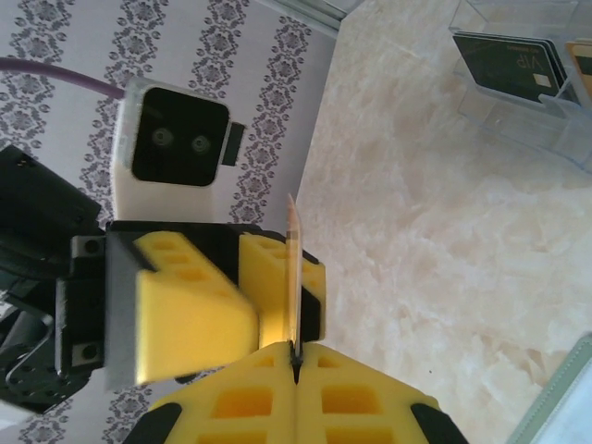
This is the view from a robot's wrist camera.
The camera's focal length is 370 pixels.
lens-to-dark card at <509, 60> distance (inches) = 8.9
point <403, 294> depth estimate (inches) = 14.1
far object point <290, 124> vs point <24, 95> = point <290, 124>
range to point <486, 42> (inches) = 9.2
depth reading for point <179, 25> (inches) = 25.5
